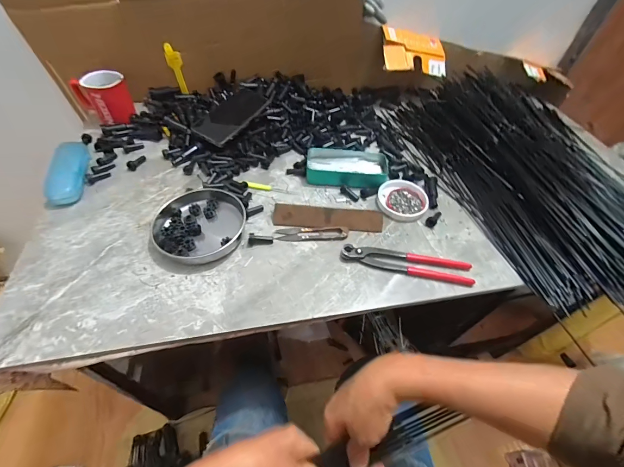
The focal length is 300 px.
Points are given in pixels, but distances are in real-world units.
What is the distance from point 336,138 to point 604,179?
1.721ft

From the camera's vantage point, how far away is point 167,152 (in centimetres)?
60.3

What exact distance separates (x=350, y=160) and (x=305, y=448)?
0.474 metres

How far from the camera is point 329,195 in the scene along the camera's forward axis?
0.565 m

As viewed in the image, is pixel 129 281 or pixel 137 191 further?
pixel 137 191

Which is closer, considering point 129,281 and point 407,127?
point 129,281

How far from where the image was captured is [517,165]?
0.566 metres

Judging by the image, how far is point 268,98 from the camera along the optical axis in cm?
70.9

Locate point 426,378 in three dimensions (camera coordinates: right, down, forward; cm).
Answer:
(10.8, 13.8, 28.7)

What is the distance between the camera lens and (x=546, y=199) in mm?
514

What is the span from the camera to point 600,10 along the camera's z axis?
826 millimetres

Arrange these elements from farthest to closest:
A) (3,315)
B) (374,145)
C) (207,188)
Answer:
(374,145) → (207,188) → (3,315)

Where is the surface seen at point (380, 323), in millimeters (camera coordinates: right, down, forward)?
(266, 347, 1172)

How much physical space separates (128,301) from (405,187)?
1.607ft

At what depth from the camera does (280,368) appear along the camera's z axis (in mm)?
1111

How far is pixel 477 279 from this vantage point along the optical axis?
46.4cm

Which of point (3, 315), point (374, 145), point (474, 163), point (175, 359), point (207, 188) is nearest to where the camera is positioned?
point (3, 315)

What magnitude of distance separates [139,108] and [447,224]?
0.735 metres

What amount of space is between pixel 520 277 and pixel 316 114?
20.99 inches

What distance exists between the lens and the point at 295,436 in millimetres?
329

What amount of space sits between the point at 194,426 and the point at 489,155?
1.077m

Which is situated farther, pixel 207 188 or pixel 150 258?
pixel 207 188

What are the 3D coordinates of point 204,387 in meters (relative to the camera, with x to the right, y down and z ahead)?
(-0.377, 0.541, 1.064)
